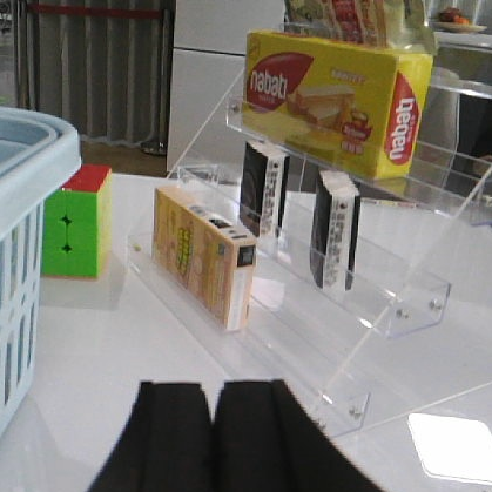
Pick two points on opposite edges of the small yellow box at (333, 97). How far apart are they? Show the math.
Actual size: about 9.2 cm
Edge pixels: (324, 160), (341, 43)
Size in pixels = sqrt((341 - 324)^2 + (160 - 43)^2) = 118 px
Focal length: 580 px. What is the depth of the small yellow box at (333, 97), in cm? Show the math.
Depth = focal length * actual size / size in pixels = 580 * 9.2 / 118 = 45.2 cm
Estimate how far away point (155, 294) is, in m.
0.558
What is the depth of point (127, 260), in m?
0.624
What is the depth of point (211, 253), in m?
0.497
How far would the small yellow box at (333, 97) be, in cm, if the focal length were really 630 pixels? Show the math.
Depth = focal length * actual size / size in pixels = 630 * 9.2 / 118 = 49.1 cm
